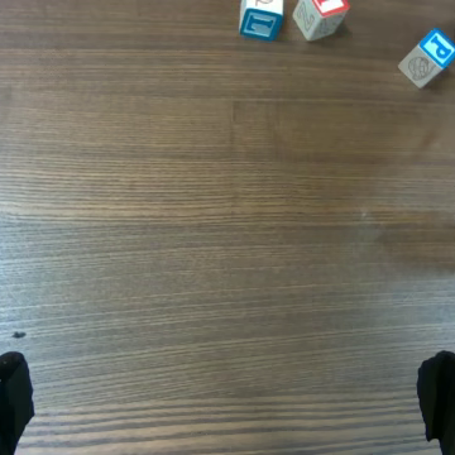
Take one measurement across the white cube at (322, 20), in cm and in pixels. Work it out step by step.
True span ≈ 4.0 cm
Endpoints: (295, 20), (341, 20)
Span in the image = 341 − 295 = 46 px
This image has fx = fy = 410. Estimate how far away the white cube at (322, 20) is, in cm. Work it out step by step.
Depth = focal length × true span ÷ span in the image = 410 × 4.0 ÷ 46 = 35.7 cm
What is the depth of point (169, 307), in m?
0.28
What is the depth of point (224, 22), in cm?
34.5
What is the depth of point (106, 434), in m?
0.26
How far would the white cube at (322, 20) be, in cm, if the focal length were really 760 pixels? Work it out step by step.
Depth = focal length × true span ÷ span in the image = 760 × 4.0 ÷ 46 = 66.1 cm
